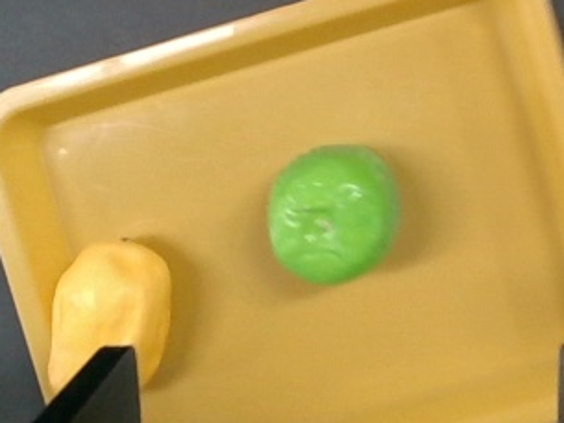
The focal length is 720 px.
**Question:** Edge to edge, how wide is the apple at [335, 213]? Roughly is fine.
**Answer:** 70 millimeters

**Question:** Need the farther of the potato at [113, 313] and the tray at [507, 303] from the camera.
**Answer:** the tray

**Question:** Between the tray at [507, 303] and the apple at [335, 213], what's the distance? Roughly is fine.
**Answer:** 126 millimeters

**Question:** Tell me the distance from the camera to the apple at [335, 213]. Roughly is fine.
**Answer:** 368 millimeters

